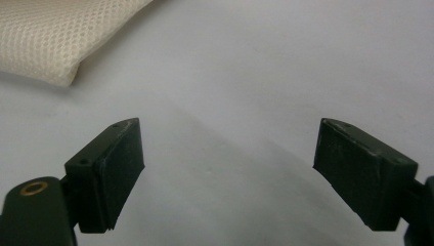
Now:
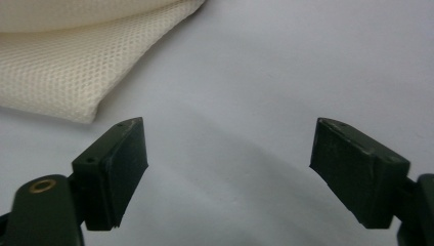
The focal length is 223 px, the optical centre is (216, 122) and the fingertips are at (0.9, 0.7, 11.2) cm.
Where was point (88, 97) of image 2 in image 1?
[64, 58]
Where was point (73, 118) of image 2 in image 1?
[47, 79]
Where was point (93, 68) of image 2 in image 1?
[72, 28]
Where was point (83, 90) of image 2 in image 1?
[59, 50]
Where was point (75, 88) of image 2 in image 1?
[51, 47]
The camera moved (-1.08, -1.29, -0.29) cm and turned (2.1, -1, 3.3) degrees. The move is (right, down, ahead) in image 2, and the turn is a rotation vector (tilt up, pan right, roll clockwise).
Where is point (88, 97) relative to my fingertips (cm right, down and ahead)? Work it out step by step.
Match in image 1: (64, 58)
Lens distortion: small
With the camera's turn undone = (64, 58) rotated by (-2.1, 1, -3.3) degrees = (68, 76)
Shift in y = 76 - 97 = -21 px
Pixels from centre = 76 - 122 = -46 px
Depth = (focal length · move down - pixels from centre · move ahead) / shift = (223 · (-1.29) - (-46) · (-0.29)) / (-21) = (-287.67 - 13.34) / (-21) = -301.01 / (-21) = 14.3 cm
Right of the camera = (x - centre x) · depth / focal length = (88 - 216) · 14.3 / 223 = -8.2 cm
Down from the camera = (y - centre y) · depth / focal length = (97 - 122) · 14.3 / 223 = -1.6 cm
Offset = (right, down, depth) - fingertips = (-8.2, -1.6, 14.3) - (0.9, 0.7, 11.2) = (-9.1, -2.3, 3.1) cm
Between the fingers? no
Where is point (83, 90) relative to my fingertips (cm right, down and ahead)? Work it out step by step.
Match in image 1: (59, 50)
Lens distortion: small
With the camera's turn undone = (59, 50) rotated by (-2.1, 1, -3.3) degrees = (63, 69)
Shift in y = 69 - 90 = -21 px
Pixels from centre = 69 - 122 = -53 px
Depth = (focal length · move down - pixels from centre · move ahead) / shift = (223 · (-1.29) - (-53) · (-0.29)) / (-21) = (-287.67 - 15.37) / (-21) = -303.04 / (-21) = 14.4 cm
Right of the camera = (x - centre x) · depth / focal length = (83 - 216) · 14.4 / 223 = -8.6 cm
Down from the camera = (y - centre y) · depth / focal length = (90 - 122) · 14.4 / 223 = -2.1 cm
Offset = (right, down, depth) - fingertips = (-8.6, -2.1, 14.4) - (0.9, 0.7, 11.2) = (-9.5, -2.8, 3.2) cm
Between the fingers? no
